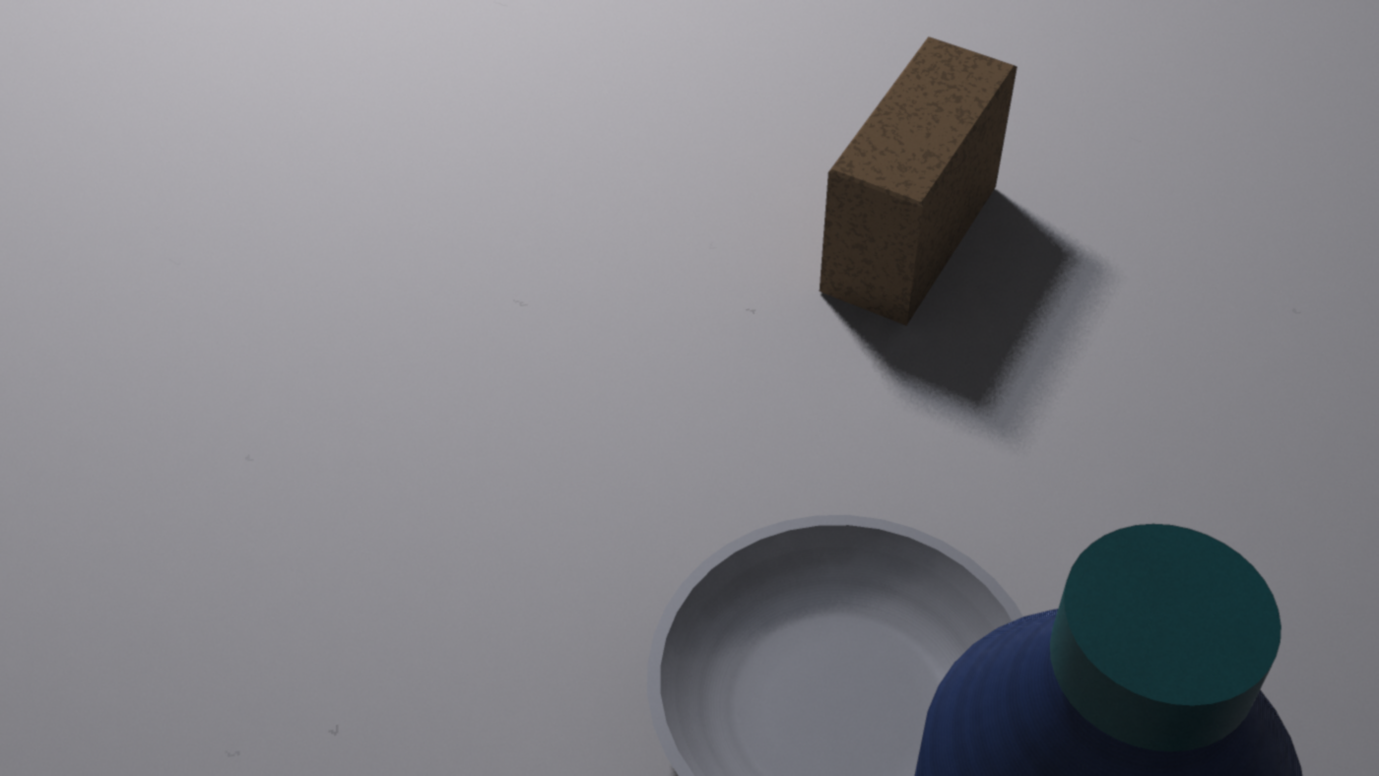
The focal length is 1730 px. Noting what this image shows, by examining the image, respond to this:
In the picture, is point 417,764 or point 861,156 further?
point 861,156

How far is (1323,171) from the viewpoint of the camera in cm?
52.2

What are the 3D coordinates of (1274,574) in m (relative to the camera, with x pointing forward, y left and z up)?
(0.429, -0.145, -0.046)

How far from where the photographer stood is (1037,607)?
1.389 ft

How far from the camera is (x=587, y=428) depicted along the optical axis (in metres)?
0.460

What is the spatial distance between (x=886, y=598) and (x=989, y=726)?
0.497 ft

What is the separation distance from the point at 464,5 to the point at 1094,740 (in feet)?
1.297

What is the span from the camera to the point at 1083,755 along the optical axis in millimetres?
251

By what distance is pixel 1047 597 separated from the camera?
1.395 feet

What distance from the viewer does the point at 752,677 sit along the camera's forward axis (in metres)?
0.407

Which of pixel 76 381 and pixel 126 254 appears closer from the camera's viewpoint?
pixel 76 381

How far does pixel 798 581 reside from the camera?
0.419m

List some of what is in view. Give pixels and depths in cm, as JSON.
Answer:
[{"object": "bowl", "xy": [815, 648], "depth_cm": 41.2}]

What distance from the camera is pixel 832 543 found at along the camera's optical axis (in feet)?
1.373

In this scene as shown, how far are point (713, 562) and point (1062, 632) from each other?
0.172 m

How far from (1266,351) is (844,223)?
123 mm

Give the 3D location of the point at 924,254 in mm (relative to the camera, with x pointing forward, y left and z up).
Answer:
(468, -64, 36)

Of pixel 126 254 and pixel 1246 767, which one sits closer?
pixel 1246 767
